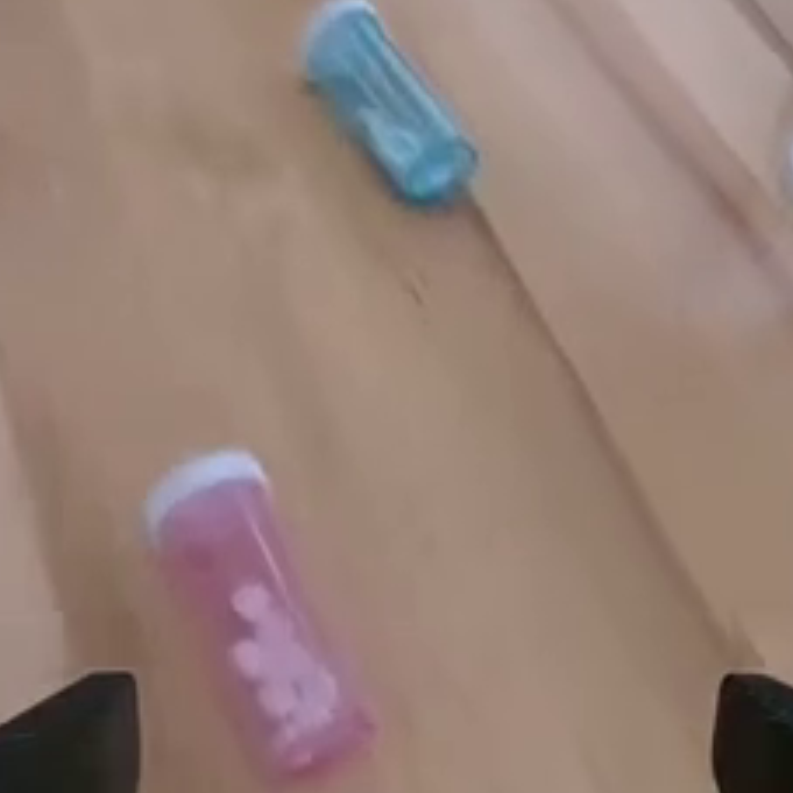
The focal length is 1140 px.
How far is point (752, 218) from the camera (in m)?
0.334
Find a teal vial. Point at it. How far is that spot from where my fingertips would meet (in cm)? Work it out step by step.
Where the fingertips would meet: pixel (445, 712), depth ≈ 10.9 cm
Teal vial: pixel (389, 99), depth ≈ 31.7 cm
Forward = object depth − fingertip depth = 31.7 − 10.9 = 20.8 cm
Right of the fingertips ≈ 0.5 cm
Down from the fingertips ≈ -13.6 cm
Straight-line distance = √(forward² + right² + down²) = √(20.8² + 0.5² + (-13.6)²) = 24.9 cm
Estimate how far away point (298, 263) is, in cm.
29.6
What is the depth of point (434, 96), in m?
0.314
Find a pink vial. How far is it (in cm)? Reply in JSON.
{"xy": [260, 627], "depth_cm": 23.0}
